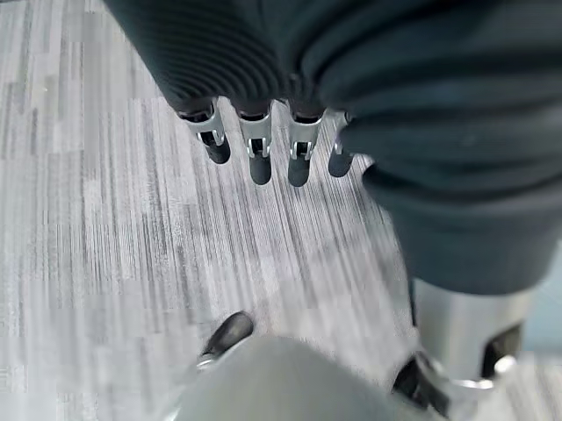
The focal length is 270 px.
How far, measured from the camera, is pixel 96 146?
1.917 feet

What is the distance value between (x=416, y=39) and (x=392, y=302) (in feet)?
1.90

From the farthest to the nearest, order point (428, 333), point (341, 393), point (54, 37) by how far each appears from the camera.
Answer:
point (54, 37), point (341, 393), point (428, 333)

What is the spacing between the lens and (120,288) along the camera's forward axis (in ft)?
1.68

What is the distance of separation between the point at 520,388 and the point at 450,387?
2.019ft

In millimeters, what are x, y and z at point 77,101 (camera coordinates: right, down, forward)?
(-461, -276, 609)

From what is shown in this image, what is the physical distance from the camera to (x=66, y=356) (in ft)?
1.55

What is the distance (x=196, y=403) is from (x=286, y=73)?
0.536ft

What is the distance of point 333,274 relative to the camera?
56.0 centimetres

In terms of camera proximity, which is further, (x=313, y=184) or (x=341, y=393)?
(x=313, y=184)

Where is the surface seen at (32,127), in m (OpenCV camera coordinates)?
(-0.536, -0.209, 0.580)

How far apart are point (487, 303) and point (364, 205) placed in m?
0.56

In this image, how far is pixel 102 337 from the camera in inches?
19.18

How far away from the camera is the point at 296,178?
0.19 m

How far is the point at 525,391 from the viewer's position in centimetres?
52.5

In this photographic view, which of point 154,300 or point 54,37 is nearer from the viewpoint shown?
point 154,300

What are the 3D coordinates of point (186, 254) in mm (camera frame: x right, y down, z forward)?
(-197, 57, 542)

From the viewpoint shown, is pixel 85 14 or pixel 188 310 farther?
pixel 85 14

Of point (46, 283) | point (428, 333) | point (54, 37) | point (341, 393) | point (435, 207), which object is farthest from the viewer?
point (54, 37)

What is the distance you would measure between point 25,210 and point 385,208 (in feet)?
2.31

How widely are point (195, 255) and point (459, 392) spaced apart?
0.50 metres

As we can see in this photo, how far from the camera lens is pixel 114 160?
0.58 m

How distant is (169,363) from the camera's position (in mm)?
487
